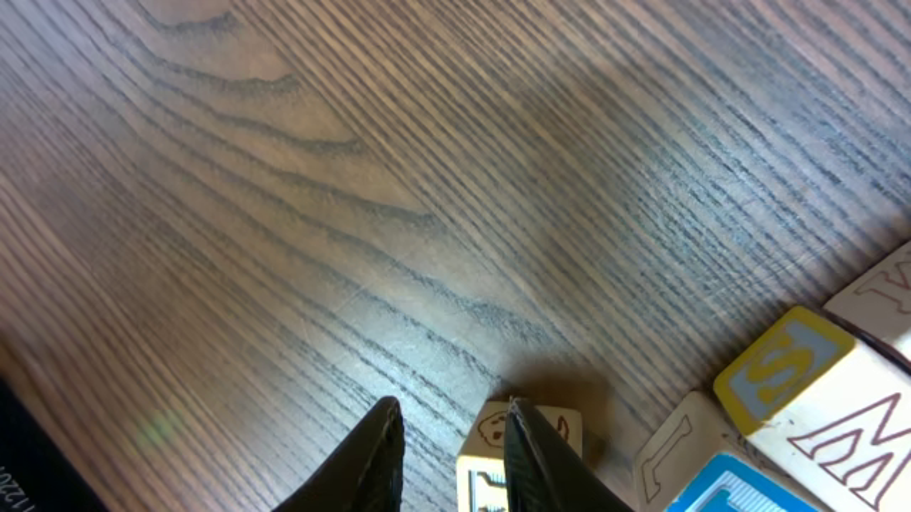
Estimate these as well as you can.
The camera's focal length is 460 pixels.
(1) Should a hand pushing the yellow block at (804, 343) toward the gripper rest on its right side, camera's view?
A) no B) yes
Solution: B
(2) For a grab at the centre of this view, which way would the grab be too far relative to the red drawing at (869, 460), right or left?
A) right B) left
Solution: B
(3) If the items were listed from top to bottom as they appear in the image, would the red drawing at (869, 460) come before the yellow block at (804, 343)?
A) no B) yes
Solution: A
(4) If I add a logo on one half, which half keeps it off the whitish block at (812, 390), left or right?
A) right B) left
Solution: B
